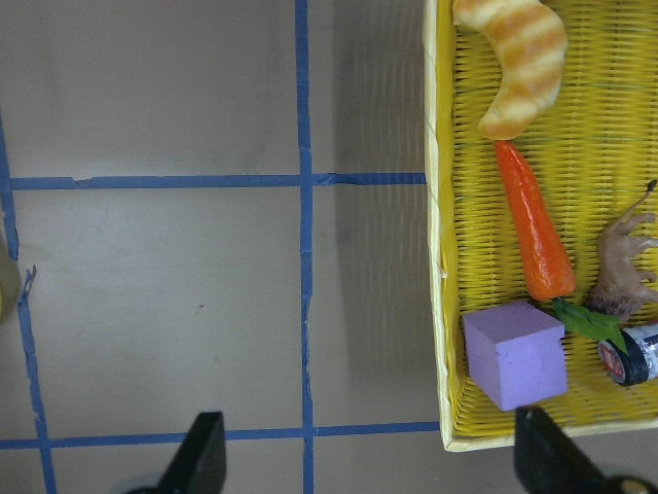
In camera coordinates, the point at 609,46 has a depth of 38.3 cm.
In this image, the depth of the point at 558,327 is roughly 36.9 cm.
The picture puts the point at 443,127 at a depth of 35.4 cm.
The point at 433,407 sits 45.7 cm from the camera.
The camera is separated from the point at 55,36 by 36.2 cm.
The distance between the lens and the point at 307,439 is 45.6 cm.
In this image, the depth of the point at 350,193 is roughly 40.4 cm.
